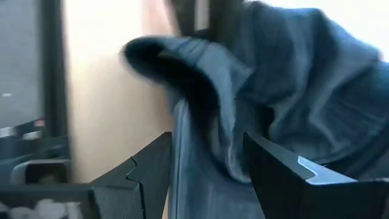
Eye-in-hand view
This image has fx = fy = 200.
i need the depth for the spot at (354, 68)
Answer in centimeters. 13.6
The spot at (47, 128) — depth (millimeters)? 146
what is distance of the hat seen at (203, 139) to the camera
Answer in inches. 5.0
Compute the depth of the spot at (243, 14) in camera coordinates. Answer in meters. 0.128
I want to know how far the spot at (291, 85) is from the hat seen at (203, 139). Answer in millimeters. 73
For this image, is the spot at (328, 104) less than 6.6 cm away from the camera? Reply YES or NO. NO
